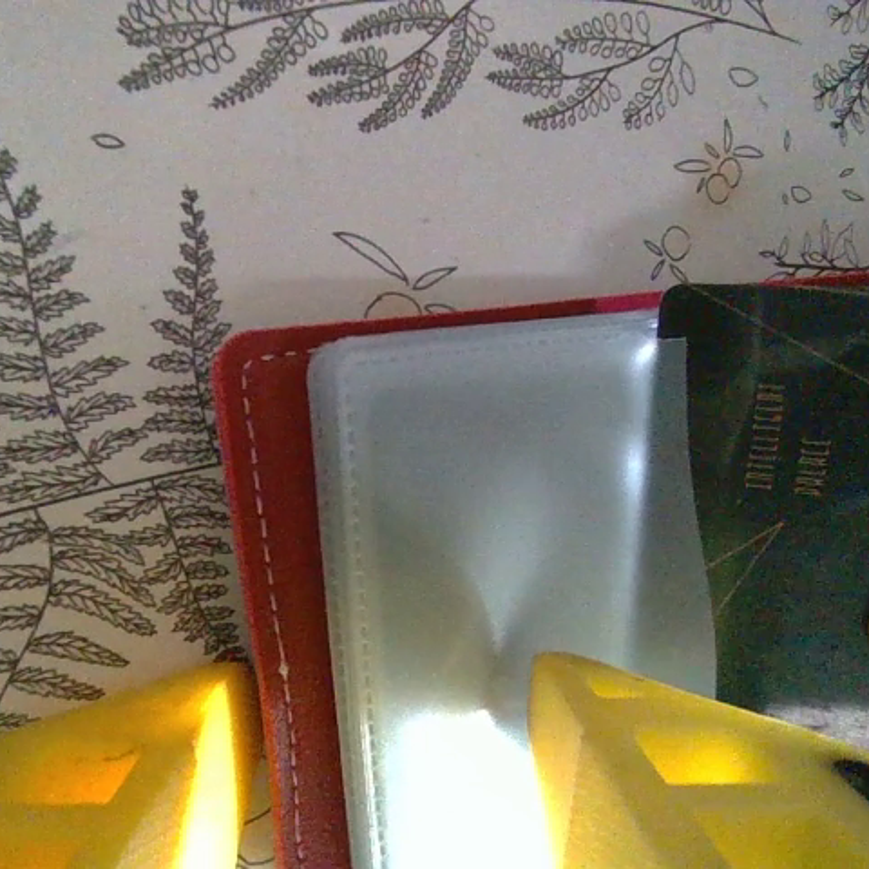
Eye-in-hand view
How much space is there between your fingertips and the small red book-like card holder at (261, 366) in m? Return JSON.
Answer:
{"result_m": 0.047}
